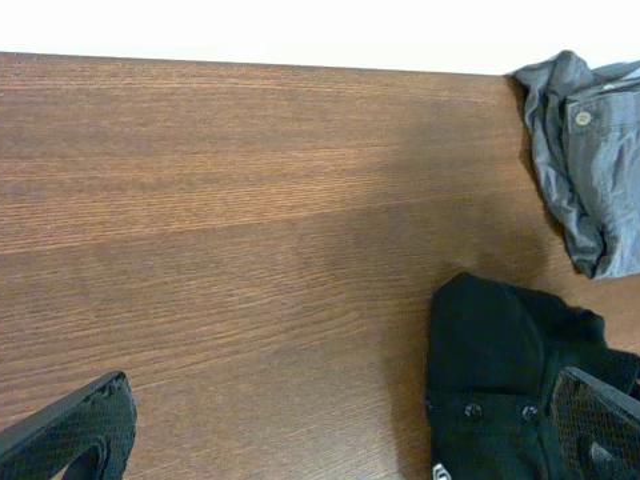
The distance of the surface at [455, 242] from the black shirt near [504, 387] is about fifteen centimetres.
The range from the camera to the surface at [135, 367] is thirty centimetres.
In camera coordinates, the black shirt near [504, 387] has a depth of thirty-five centimetres.
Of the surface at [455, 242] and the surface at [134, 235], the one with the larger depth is the surface at [455, 242].
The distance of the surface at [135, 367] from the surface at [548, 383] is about thirty-two centimetres.
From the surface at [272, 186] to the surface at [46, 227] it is seventeen centimetres.
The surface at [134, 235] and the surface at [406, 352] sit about twenty-four centimetres from each other.
